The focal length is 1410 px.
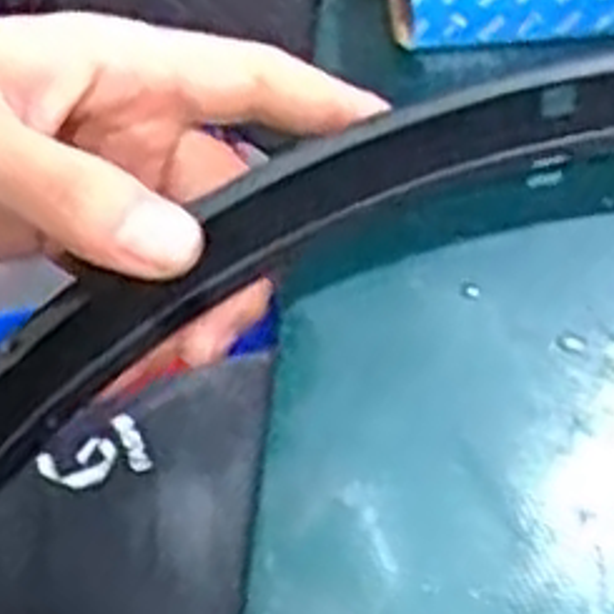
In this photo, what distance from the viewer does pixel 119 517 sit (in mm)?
504

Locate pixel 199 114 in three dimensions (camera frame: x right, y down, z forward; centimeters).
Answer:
(-2.7, -4.9, 36.2)

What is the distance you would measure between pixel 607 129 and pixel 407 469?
0.366 feet

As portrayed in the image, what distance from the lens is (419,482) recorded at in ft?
1.044

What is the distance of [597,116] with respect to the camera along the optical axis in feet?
1.197

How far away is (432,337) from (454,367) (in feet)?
0.035

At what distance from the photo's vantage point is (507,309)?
347mm

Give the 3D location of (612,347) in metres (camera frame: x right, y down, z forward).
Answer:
(0.074, 0.010, 0.336)

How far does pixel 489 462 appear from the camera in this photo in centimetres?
32.1

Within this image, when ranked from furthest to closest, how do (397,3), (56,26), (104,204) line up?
(397,3) → (56,26) → (104,204)

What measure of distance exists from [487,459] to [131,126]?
125 mm

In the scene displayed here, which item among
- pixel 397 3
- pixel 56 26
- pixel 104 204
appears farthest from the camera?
pixel 397 3

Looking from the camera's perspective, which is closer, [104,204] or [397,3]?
[104,204]

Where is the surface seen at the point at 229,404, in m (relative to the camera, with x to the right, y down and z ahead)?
(-0.029, 0.037, 0.532)

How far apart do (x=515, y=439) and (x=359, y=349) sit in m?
0.045

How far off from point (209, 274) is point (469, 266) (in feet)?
0.218

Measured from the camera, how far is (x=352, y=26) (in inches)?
18.87

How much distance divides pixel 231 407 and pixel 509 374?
0.696ft

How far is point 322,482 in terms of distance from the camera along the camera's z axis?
0.316 m

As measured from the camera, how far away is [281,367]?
1.128 feet

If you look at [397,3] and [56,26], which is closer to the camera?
[56,26]

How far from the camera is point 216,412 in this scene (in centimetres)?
52.9
